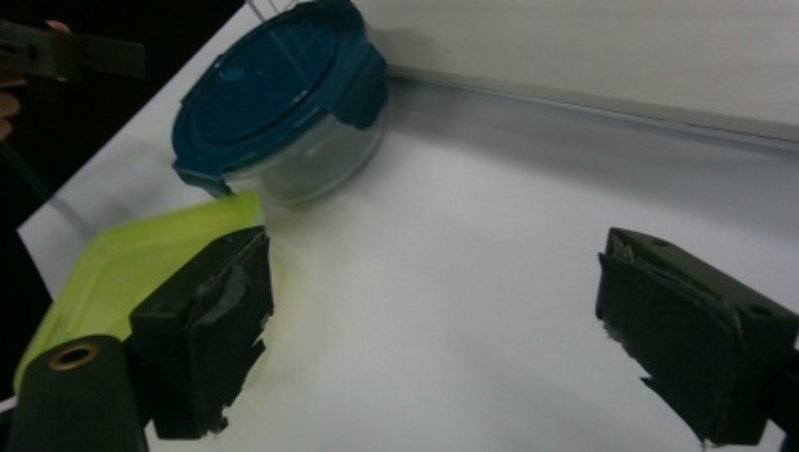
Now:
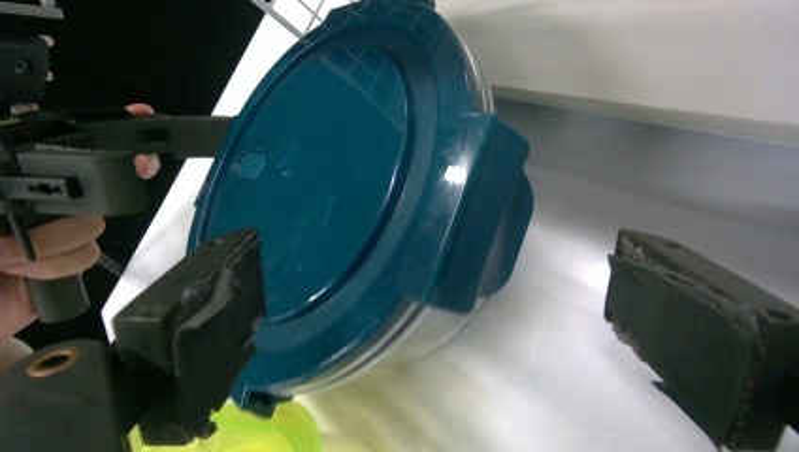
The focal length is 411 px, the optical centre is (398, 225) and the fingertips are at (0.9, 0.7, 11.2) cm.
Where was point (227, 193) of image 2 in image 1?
[212, 89]
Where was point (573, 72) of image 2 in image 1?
[423, 60]
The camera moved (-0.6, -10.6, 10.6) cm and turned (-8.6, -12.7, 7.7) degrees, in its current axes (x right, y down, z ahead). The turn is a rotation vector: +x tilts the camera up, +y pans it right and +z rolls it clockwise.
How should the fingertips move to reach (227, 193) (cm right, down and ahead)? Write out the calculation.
Match in image 1: (212, 89)
Lens distortion: small
Without the rotation = (212, 89) rotated by (8.6, 12.7, -7.7) degrees = (286, 51)
Disparity in y = 51 - 193 = -142 px
Pixels from centre = 51 - 225 = -174 px
Depth = (focal length × move down - pixels from centre × move ahead) / disparity = (411 × (-10.6) - (-174) × 10.6) / (-142) = (-4356.6 - (-1844.4)) / (-142) = -2512.2 / (-142) = 17.7 cm
Right of the camera = (x - centre x) × depth / focal length = (227 - 398) × 17.7 / 411 = -7.4 cm
Down from the camera = (y - centre y) × depth / focal length = (193 - 225) × 17.7 / 411 = -1.4 cm
From the fingertips = (right, down, depth) - fingertips = (-7.4, -1.4, 17.7) - (0.9, 0.7, 11.2) = (-8.3, -2.1, 6.5) cm
Between the fingers? no
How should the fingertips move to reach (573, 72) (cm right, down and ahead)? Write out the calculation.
Match in image 1: (423, 60)
Lens distortion: small
Without the rotation = (423, 60) rotated by (8.6, 12.7, -7.7) degrees = (493, -33)
Disparity in y = -33 - 72 = -105 px
Pixels from centre = -33 - 225 = -258 px
Depth = (focal length × move down - pixels from centre × move ahead) / disparity = (411 × (-10.6) - (-258) × 10.6) / (-105) = (-4356.6 - (-2734.8)) / (-105) = -1621.8 / (-105) = 15.4 cm
Right of the camera = (x - centre x) × depth / focal length = (573 - 398) × 15.4 / 411 = 6.6 cm
Down from the camera = (y - centre y) × depth / focal length = (72 - 225) × 15.4 / 411 = -5.7 cm
From the fingertips = (right, down, depth) - fingertips = (6.6, -5.7, 15.4) - (0.9, 0.7, 11.2) = (5.7, -6.4, 4.2) cm
Between the fingers? no
